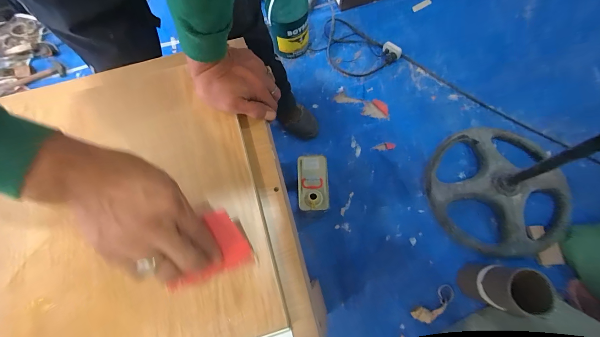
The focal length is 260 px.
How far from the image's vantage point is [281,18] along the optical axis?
105.0cm

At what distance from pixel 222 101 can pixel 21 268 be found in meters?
0.331

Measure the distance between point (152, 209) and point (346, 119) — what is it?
0.950 metres

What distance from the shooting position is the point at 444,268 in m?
0.917

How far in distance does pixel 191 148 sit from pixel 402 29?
1.298 m

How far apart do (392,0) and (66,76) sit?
1.597 meters

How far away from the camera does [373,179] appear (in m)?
1.034

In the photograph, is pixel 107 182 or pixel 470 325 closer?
pixel 107 182

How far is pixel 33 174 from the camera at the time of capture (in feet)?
0.751

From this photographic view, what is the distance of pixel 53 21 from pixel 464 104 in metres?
1.291

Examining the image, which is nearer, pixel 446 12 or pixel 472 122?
pixel 472 122

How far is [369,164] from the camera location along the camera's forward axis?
104.8 centimetres

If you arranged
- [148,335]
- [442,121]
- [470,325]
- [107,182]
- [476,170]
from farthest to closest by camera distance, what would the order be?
[442,121] → [476,170] → [470,325] → [148,335] → [107,182]

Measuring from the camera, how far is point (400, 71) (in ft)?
3.838

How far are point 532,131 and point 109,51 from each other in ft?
4.699

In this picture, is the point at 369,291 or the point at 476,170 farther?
the point at 476,170

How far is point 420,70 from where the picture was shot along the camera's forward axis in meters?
1.152

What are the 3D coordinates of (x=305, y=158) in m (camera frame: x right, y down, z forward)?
(0.017, -0.032, 0.815)

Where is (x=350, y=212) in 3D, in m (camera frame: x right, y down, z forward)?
(0.189, 0.164, 0.989)

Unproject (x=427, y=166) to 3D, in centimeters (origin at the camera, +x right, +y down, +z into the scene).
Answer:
(50.3, -0.9, 104.6)

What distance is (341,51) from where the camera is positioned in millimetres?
1198

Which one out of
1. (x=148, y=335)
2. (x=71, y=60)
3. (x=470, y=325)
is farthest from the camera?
(x=71, y=60)

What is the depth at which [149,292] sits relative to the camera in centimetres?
32.3
